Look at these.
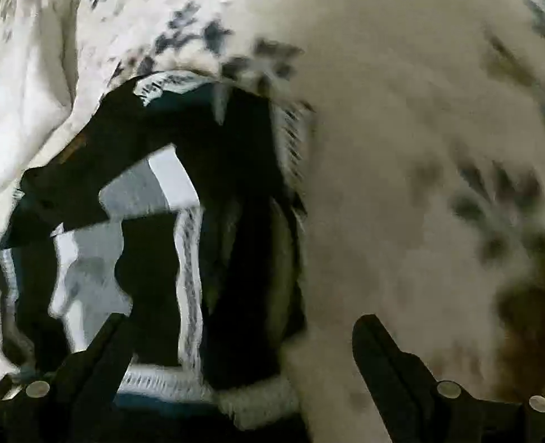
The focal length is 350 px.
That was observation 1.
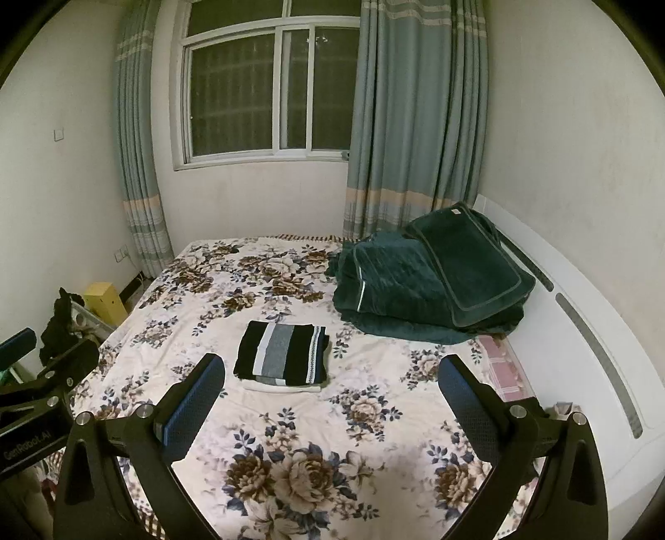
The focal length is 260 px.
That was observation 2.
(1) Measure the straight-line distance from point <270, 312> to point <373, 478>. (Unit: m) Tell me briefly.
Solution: Around 0.698 m, point to point.
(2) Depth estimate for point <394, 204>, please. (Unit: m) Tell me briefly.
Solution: Estimated at 1.526 m.
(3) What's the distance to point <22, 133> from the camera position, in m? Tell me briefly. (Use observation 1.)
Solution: About 0.371 m from the camera.
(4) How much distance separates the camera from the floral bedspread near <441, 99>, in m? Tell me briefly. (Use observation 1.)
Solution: It's about 0.207 m away.
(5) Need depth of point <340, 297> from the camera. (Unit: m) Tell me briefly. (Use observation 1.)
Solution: 0.227 m.
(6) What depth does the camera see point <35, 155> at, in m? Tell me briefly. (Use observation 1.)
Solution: It's 0.405 m away.
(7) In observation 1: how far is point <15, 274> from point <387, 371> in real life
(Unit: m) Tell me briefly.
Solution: My estimate is 0.431 m.
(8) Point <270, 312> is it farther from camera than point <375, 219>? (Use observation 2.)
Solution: No
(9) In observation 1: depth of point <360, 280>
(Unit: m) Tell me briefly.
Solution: Estimated at 0.223 m.
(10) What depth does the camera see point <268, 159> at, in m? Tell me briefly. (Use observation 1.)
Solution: It's about 0.237 m away.
